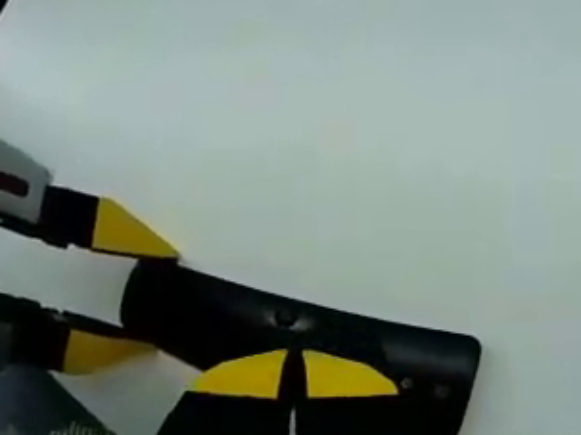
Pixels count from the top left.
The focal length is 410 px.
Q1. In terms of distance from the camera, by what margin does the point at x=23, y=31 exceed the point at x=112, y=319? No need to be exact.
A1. 21 cm

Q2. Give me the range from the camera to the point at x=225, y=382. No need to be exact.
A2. 9 cm

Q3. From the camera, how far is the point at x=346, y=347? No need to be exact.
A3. 13 cm

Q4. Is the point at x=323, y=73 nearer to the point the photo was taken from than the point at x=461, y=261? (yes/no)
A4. No

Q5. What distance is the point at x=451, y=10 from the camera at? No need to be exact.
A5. 15 cm

